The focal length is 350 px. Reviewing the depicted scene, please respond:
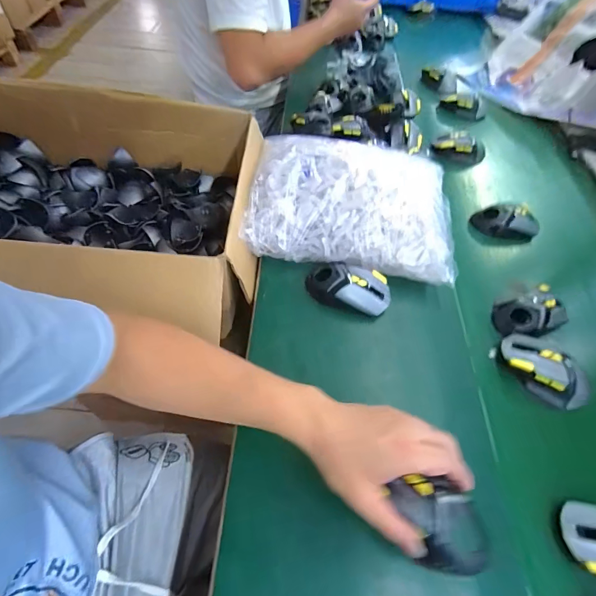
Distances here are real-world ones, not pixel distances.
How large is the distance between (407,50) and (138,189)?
1004 millimetres

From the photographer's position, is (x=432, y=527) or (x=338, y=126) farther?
(x=338, y=126)

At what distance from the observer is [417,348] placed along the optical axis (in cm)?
47.4

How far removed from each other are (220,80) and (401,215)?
2.413 feet

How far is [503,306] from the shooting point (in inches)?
20.46

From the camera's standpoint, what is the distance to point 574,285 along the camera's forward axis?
81.2 cm

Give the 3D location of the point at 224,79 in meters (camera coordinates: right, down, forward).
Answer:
(-0.200, -0.587, 0.944)

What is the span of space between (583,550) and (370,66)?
1019 millimetres

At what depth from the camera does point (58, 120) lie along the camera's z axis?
2.188ft

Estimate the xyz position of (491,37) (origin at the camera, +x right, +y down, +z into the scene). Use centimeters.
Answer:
(70.3, -94.7, 130.3)

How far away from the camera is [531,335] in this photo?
49.4 cm

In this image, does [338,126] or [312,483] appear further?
[338,126]

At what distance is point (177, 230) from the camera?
0.620 meters

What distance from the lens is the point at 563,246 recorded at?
2.705ft

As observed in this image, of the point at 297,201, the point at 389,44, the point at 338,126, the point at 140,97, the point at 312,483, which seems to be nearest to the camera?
the point at 312,483

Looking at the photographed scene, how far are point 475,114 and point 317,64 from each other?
1.463 ft

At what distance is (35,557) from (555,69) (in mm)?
1350

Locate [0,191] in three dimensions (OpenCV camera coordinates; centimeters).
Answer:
(-54.3, -19.4, 62.5)

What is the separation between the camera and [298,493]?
1.160 ft

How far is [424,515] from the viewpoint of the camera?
0.295 meters

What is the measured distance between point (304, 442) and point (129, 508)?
28.3 cm

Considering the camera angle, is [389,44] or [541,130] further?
[389,44]

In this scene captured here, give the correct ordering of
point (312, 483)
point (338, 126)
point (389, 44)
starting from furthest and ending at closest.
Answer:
point (389, 44), point (338, 126), point (312, 483)
